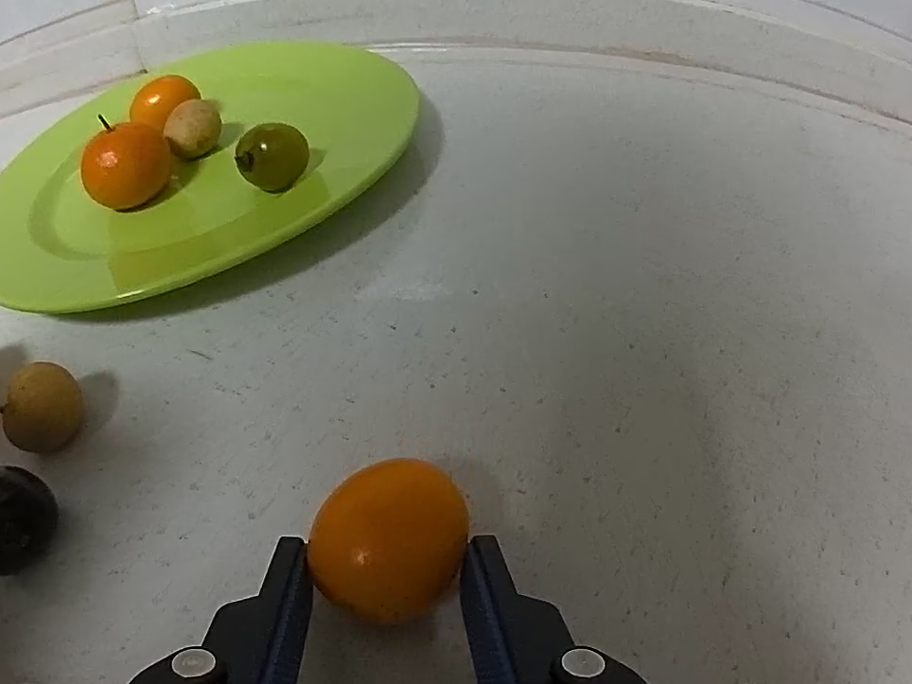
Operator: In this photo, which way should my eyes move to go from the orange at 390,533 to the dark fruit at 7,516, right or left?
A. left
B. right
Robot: A. left
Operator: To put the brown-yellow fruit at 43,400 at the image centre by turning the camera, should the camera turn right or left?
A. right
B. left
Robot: B. left
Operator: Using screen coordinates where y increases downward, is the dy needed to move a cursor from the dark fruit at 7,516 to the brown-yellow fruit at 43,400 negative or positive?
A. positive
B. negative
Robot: B. negative
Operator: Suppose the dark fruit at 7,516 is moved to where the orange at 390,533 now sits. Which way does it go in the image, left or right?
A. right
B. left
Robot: A. right
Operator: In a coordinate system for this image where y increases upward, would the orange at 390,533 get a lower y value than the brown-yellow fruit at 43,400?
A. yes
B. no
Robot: A. yes
